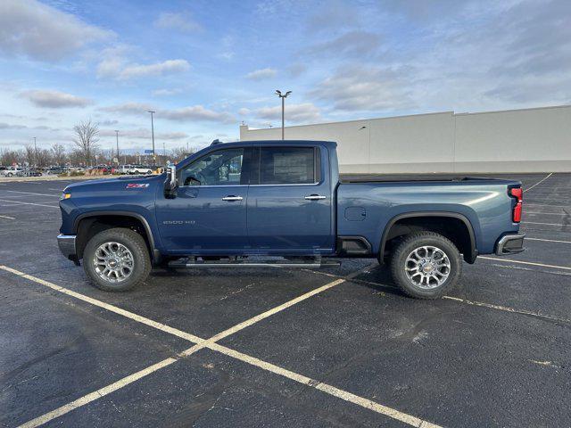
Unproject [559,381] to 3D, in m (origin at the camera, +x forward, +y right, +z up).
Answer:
(2.97, 2.12, -1.29)

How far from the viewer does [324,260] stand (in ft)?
16.2

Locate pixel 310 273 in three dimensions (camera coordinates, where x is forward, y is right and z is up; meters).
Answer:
(5.85, 0.37, -0.90)

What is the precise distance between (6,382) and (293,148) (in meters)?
3.70

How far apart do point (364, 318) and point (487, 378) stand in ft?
4.49

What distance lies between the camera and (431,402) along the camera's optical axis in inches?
107

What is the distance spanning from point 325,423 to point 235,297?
2.48m

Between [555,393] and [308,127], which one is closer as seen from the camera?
[555,393]

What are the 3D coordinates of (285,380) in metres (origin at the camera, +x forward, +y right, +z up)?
(3.02, 0.00, -1.31)

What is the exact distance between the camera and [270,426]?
249 cm

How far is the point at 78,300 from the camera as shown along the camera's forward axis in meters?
4.78

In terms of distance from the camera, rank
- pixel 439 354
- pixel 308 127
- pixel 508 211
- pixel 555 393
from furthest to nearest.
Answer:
pixel 308 127 > pixel 508 211 > pixel 439 354 > pixel 555 393

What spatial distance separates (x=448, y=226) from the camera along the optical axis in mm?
4922

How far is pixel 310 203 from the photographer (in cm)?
471

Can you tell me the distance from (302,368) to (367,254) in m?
2.01

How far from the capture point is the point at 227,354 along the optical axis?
134 inches

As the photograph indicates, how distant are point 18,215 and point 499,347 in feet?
46.8

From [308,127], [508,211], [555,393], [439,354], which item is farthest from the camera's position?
[308,127]

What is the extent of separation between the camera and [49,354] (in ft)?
11.3

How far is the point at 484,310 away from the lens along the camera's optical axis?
14.3ft

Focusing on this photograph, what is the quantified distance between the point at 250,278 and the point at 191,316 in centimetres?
142

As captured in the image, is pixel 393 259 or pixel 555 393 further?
pixel 393 259

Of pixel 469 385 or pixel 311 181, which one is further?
pixel 311 181
